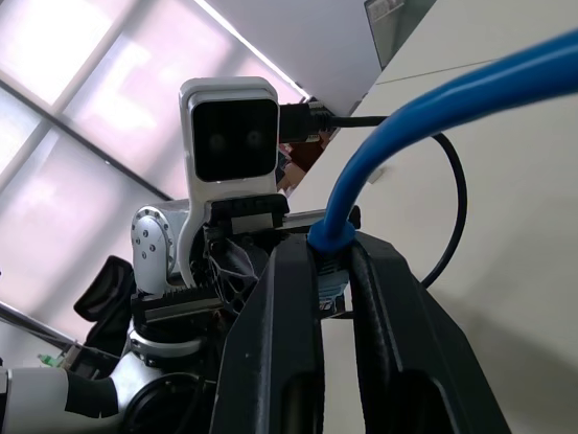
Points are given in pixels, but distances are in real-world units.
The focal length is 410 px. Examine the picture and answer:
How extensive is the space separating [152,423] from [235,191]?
0.212 m

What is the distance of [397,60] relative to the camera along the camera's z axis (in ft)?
2.383

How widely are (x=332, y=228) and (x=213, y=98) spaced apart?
0.116 meters

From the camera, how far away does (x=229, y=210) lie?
19.0 centimetres

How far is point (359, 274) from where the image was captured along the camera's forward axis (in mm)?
80

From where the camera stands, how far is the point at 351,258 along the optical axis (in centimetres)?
8.8

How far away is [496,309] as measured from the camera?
10.23 inches

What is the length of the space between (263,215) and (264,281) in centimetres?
12.1

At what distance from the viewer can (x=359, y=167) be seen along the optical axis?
2.82 inches

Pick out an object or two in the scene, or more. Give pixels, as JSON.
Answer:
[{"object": "blue cable", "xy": [457, 115]}]

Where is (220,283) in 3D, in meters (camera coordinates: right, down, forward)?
(-0.031, 0.030, 0.184)

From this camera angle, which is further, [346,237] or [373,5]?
[373,5]

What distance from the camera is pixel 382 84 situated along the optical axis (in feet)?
2.379

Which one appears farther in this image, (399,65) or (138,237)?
(399,65)

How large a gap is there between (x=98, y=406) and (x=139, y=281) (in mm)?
94

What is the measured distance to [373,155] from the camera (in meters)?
0.068

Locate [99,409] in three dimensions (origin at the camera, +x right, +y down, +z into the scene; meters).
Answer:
(-0.139, 0.141, 0.301)

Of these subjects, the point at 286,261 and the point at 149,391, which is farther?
the point at 149,391
